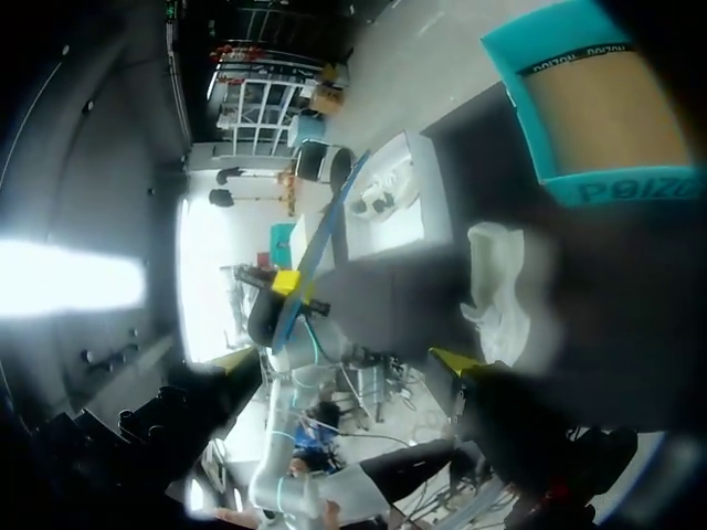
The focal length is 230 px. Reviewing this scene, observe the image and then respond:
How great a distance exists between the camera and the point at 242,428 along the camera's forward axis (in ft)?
12.634

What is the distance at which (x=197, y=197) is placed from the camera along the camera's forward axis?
151.91 inches

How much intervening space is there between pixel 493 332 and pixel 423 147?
0.457 metres

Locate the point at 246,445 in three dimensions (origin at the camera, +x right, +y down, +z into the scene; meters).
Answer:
(-2.275, 4.100, 3.804)

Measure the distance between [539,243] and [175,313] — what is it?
16.650 ft

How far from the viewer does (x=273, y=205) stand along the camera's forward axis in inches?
174.71

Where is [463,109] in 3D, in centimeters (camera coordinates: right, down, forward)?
(28.5, -38.1, 42.1)

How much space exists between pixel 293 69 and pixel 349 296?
125.62 inches

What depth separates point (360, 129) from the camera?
7.431 ft

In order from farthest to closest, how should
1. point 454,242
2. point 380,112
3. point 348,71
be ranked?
point 348,71
point 380,112
point 454,242

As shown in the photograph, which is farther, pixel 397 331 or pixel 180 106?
pixel 180 106

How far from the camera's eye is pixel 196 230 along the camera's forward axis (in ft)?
12.613

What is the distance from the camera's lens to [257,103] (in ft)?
9.863

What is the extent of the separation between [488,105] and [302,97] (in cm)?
371.6

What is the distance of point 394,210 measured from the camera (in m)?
0.702

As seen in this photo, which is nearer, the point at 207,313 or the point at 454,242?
the point at 454,242

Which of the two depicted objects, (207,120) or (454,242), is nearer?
(454,242)

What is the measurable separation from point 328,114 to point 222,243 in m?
3.008

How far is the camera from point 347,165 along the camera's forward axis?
1.456 meters

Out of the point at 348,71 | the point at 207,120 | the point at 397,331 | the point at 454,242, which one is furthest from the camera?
the point at 207,120

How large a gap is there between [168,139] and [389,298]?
4780 millimetres

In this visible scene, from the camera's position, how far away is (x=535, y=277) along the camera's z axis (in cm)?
32.8

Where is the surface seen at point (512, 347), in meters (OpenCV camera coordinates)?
(0.301, 0.147, 0.327)
